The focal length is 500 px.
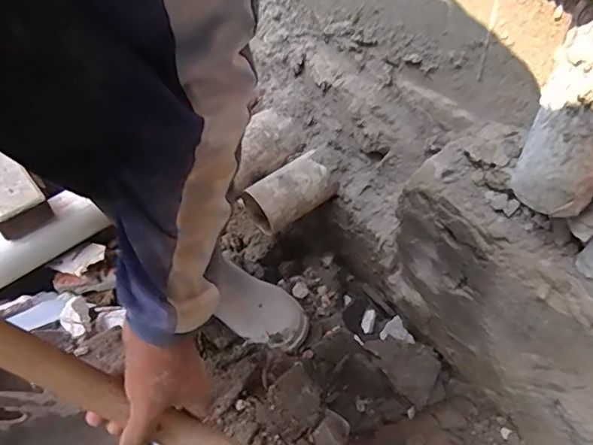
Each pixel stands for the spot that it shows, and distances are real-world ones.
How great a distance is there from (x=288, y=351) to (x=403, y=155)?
0.359m

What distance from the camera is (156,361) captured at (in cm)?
39.0

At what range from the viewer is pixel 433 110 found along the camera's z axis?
682 mm

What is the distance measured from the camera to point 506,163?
0.586 m

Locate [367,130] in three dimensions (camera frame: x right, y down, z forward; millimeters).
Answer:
(111, -143, 772)

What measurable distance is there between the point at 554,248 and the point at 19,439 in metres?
0.716

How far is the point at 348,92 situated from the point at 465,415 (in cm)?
55.2

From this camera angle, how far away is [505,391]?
2.368 ft

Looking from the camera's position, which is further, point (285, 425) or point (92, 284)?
point (92, 284)

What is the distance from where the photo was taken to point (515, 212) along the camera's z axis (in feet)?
1.945

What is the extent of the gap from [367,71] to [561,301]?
0.416m

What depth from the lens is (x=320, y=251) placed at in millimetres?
995

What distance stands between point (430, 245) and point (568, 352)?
21.9 centimetres

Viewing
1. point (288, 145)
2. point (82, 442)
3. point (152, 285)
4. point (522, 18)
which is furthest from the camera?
point (288, 145)

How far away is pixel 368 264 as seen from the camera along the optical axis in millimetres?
895

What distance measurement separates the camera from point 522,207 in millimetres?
590

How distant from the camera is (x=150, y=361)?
0.390 meters

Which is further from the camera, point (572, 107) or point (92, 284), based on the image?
point (92, 284)

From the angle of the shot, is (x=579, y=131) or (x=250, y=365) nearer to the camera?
(x=579, y=131)

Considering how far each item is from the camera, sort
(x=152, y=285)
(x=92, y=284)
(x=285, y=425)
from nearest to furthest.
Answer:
(x=152, y=285), (x=285, y=425), (x=92, y=284)

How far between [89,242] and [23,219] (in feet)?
0.498

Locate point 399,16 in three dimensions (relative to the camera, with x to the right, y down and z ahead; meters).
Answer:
(0.134, -0.268, 0.647)

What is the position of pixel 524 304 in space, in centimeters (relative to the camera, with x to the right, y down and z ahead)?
(27.5, 10.0, 59.9)
